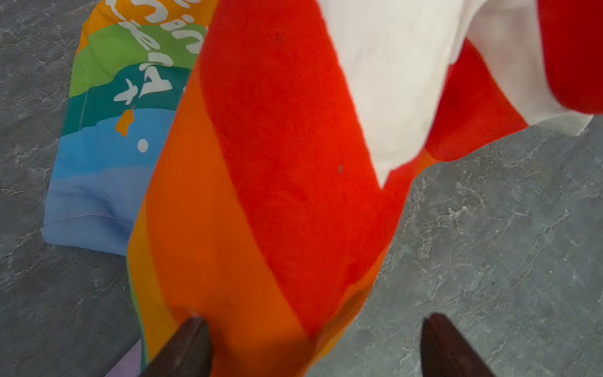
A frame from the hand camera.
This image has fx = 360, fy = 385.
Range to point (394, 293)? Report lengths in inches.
11 inches.
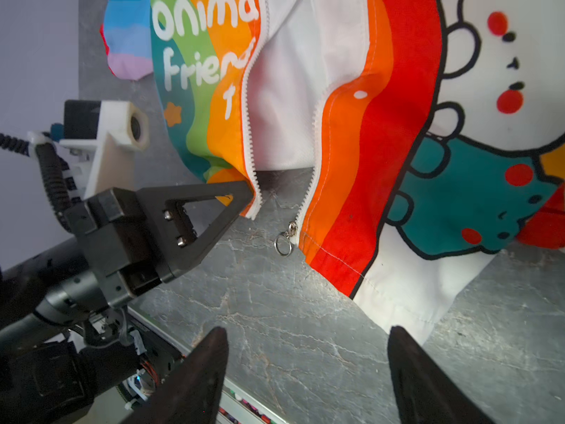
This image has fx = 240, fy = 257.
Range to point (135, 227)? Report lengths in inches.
7 inches.
